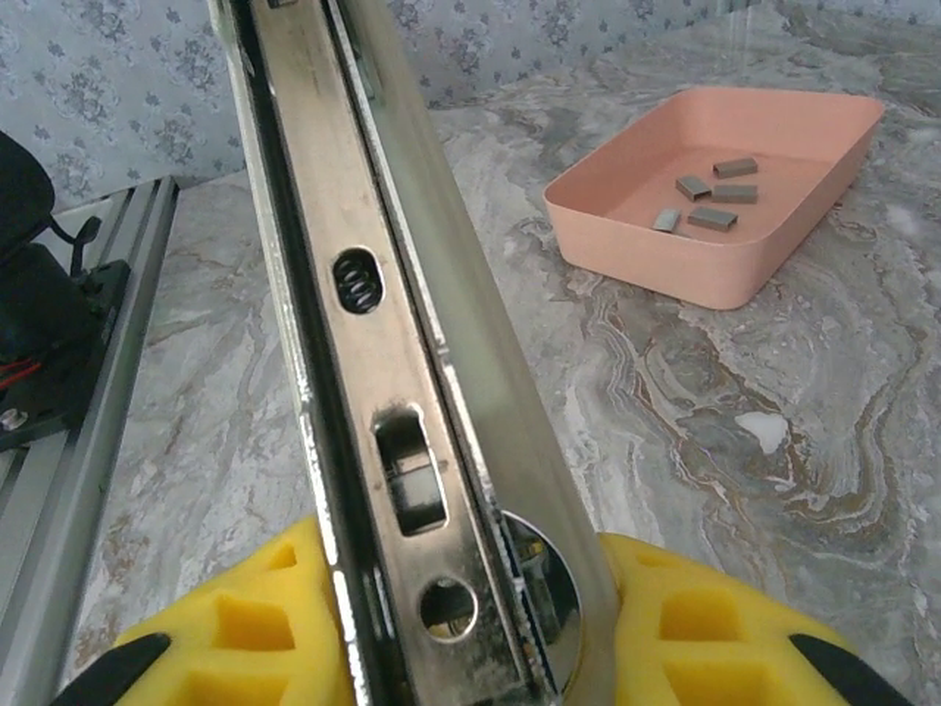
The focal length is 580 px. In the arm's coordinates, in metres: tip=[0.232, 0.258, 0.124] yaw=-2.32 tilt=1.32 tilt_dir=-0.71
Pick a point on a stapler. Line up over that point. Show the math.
Stapler: pixel (449, 577)
Where the gripper would land: (479, 571)
Gap right in the image ≈ 0.001 m
Gap up in the image ≈ -0.014 m
Image right, in the arm's axes = (cos(yaw), sin(yaw)) = (cos(-2.32), sin(-2.32)) = (-0.681, -0.732)
Image up, in the arm's axes = (-sin(yaw), cos(yaw)) = (0.732, -0.681)
Move = gap right * image right + gap up * image up = 0.001 * (-0.681, -0.732) + (-0.014) * (0.732, -0.681) = (-0.011, 0.009) m
New position = tip + move = (0.232, 0.258) + (-0.011, 0.009) = (0.221, 0.267) m
Length of the move = sqrt((-0.011)^2 + 0.009^2) = 0.014 m
Lined up already (within 0.02 m)? 0.014 < 0.02, so yes
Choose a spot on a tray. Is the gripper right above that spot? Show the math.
Tray: pixel (809, 140)
Where the gripper would land: (479, 571)
Gap right in the image ≈ 0.211 m
Gap up in the image ≈ 0.323 m
Image right, in the arm's axes = (cos(yaw), sin(yaw)) = (cos(-2.32), sin(-2.32)) = (-0.681, -0.732)
Image up, in the arm's axes = (-sin(yaw), cos(yaw)) = (0.732, -0.681)
Move = gap right * image right + gap up * image up = 0.211 * (-0.681, -0.732) + 0.323 * (0.732, -0.681) = (0.093, -0.374) m
New position = tip + move = (0.232, 0.258) + (0.093, -0.374) = (0.325, -0.116) m
Length of the move = sqrt(0.093^2 + (-0.374)^2) = 0.385 m
Lined up (within 0.02 m)? 0.385 >= 0.02, so no
